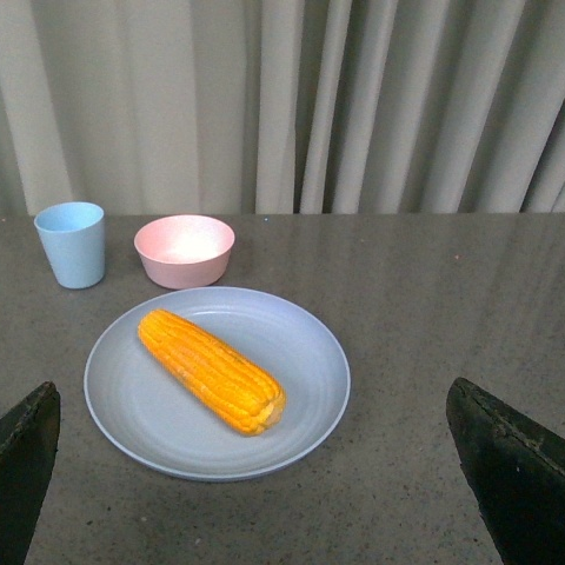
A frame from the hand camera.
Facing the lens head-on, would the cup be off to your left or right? Right
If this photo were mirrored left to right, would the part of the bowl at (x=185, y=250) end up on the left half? No
